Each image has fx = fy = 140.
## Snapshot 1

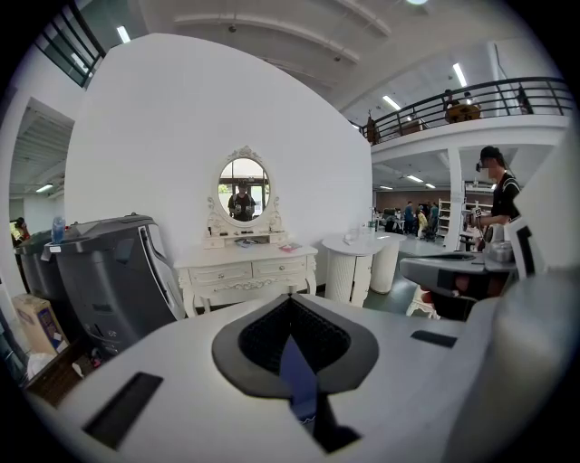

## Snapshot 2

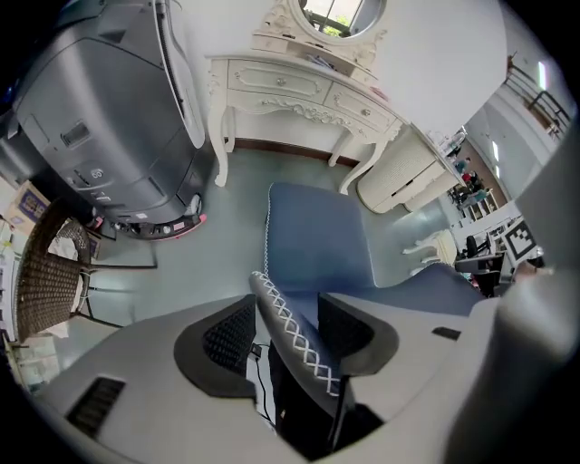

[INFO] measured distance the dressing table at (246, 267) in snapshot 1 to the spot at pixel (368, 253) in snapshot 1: 0.91 metres
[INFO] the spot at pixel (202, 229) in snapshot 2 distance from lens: 0.75 metres
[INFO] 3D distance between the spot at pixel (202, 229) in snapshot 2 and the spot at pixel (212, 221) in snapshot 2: 0.08 metres
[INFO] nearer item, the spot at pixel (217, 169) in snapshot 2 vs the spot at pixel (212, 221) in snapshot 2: the spot at pixel (212, 221) in snapshot 2
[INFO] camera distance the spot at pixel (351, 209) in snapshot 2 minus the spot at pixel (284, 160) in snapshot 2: -0.63 metres
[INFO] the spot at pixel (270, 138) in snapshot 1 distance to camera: 1.14 metres
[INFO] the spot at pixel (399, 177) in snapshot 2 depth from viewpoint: 0.83 metres
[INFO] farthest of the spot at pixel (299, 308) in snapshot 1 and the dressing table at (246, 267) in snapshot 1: the dressing table at (246, 267) in snapshot 1
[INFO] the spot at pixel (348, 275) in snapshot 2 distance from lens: 0.41 metres
